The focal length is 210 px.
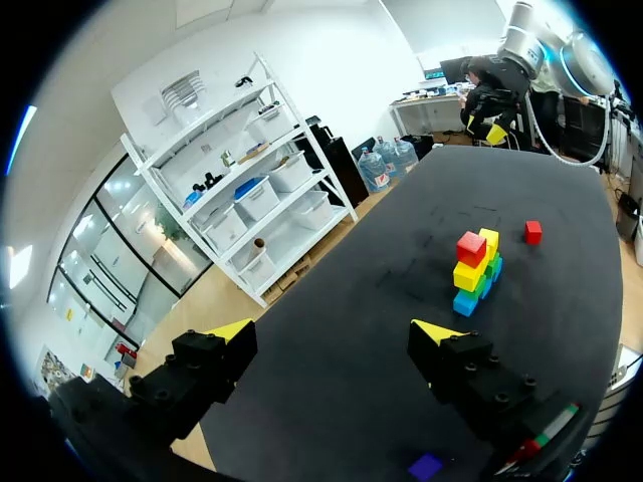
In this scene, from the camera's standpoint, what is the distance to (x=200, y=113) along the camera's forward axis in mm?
1077

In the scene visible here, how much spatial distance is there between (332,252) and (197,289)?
2755 mm

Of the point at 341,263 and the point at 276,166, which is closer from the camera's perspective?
the point at 341,263

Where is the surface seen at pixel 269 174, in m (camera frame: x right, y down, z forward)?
(-0.467, -0.542, 1.503)

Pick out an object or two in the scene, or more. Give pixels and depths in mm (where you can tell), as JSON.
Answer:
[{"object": "purple cube", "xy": [424, 467]}, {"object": "tower", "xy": [474, 269], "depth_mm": 219}]

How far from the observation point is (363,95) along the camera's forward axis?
204.0 cm

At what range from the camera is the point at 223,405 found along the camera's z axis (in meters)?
0.305

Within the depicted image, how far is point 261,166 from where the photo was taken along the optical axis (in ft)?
5.729

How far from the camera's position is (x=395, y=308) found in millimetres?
335

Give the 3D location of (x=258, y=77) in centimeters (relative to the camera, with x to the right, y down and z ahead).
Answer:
(-64.2, -148.7, 135.7)

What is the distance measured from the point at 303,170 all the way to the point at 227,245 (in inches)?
31.47

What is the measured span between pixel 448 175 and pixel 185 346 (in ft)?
2.237

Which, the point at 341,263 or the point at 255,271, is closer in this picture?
the point at 341,263

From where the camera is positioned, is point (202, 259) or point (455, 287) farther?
point (202, 259)

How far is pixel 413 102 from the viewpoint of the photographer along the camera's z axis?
6.178 feet

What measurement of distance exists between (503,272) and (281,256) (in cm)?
160.7

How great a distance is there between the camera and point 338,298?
1.348ft

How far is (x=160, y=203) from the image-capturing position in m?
2.123
